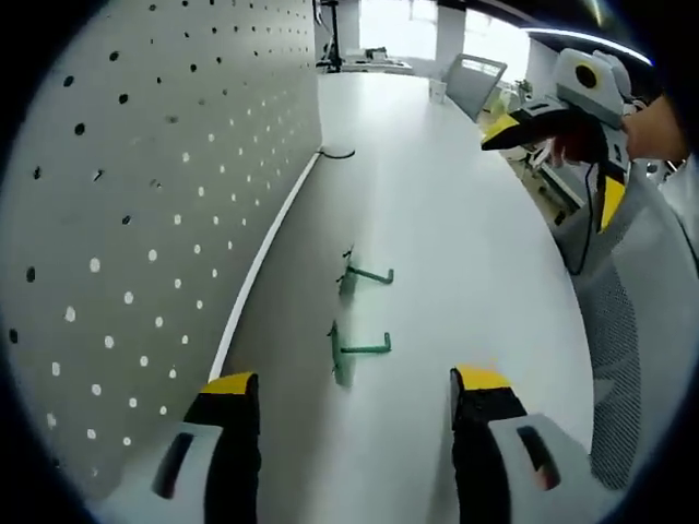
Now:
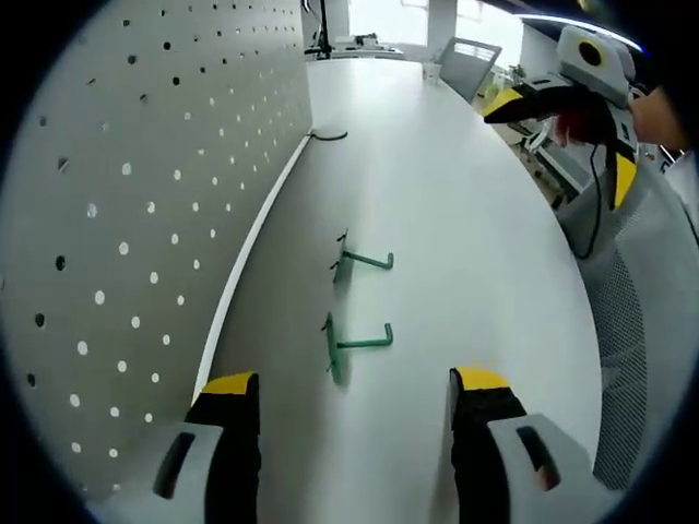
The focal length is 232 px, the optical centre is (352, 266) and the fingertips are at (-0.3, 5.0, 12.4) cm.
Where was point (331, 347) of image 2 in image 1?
[334, 351]
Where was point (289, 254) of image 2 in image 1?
[298, 268]
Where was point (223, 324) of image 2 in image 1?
[235, 330]
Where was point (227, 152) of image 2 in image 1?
[244, 169]
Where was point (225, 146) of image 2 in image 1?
[242, 163]
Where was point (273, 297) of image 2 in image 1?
[282, 306]
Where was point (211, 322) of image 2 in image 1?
[224, 327]
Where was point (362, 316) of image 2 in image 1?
[364, 324]
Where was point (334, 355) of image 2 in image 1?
[338, 359]
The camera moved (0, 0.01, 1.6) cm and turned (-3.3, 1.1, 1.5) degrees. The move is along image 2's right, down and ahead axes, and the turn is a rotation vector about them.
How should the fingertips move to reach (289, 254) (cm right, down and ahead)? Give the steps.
Same point in image 1: (298, 268)
Lens distortion: small
Corrected for the turn = (298, 268) rotated by (3.3, -1.1, -1.5) degrees = (293, 256)
Disparity in x = 293 − 289 = 4 px, too small to triangulate
Estimated depth ≈ 18.7 cm
Right of the camera = (x − centre x) × depth / focal length = (289 − 352) × 18.7 / 232 = -5.1 cm
Down from the camera = (y − centre y) × depth / focal length = (254 − 266) × 18.7 / 232 = -1.0 cm
From the fingertips = (right, down, depth) − fingertips = (-5.1, -1.0, 18.7) − (-0.3, 5.0, 12.4) = (-4.8, -6.0, 6.3) cm
Between the fingers? no
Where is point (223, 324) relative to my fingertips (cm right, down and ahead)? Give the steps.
Same point in image 1: (235, 330)
Lens distortion: too large to triangulate
Estimated depth ≈ 15.3 cm
Right of the camera ≈ -9.8 cm
Down from the camera ≈ 4.5 cm
From the fingertips = (right, down, depth) − fingertips = (-9.8, 4.5, 15.3) − (-0.3, 5.0, 12.4) = (-9.5, -0.5, 2.9) cm
Between the fingers? no
